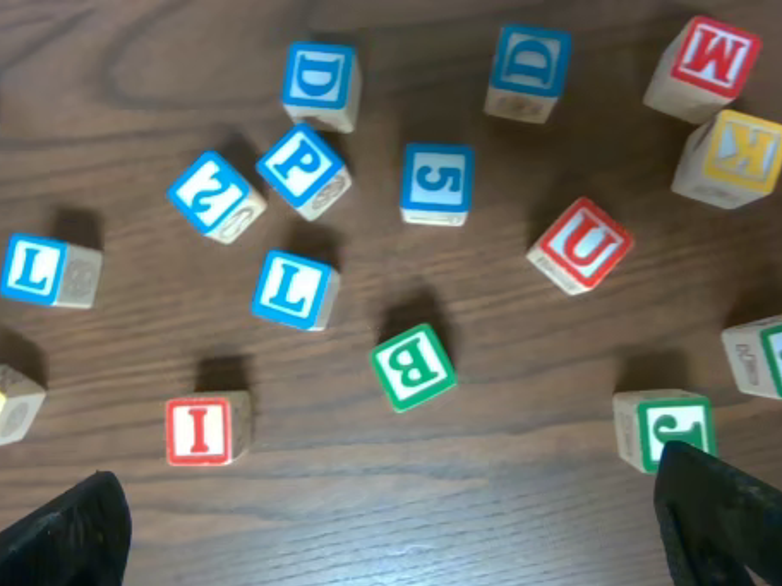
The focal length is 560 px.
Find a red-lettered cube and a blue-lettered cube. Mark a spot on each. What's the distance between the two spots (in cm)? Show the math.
Red-lettered cube: at (582, 247), depth ~ 23.8 cm
Blue-lettered cube: at (534, 48), depth ~ 24.5 cm
Gap across the image ~ 9.1 cm
Depth gap = 24.5 - 23.8 = 0.7 cm
Total distance = sqrt(gap across the image**2 + depth gap**2) = sqrt(9.1**2 + 0.7**2) = 9.1 cm
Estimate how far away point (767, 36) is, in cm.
26.5
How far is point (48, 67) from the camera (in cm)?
30.1
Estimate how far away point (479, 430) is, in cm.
26.8
